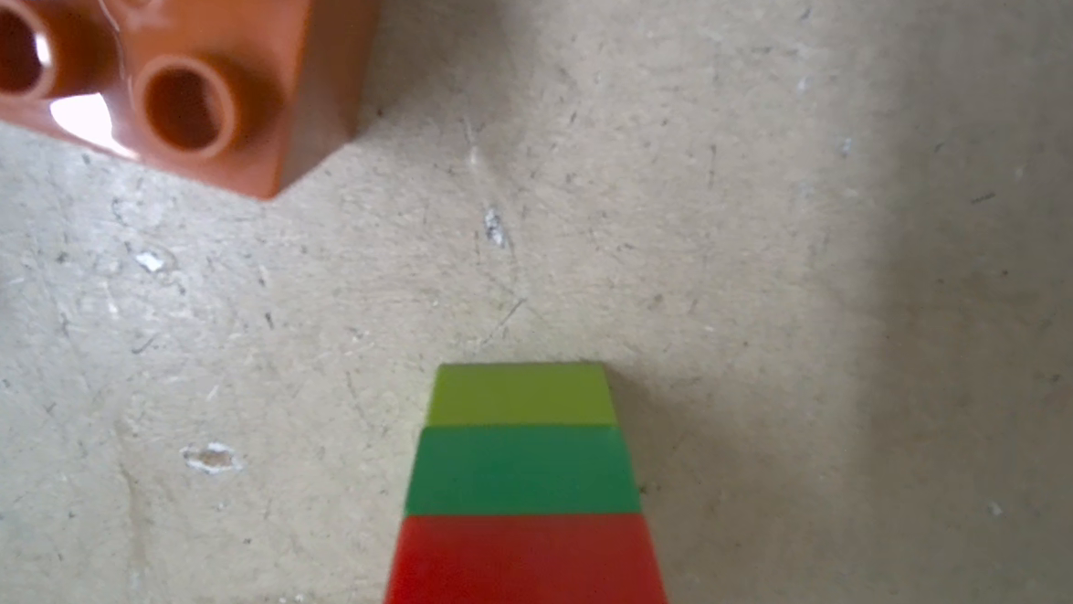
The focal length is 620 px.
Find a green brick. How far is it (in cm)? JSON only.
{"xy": [487, 468], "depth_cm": 8.9}
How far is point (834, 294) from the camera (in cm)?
11.3
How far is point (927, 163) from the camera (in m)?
0.11
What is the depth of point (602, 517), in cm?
8.1
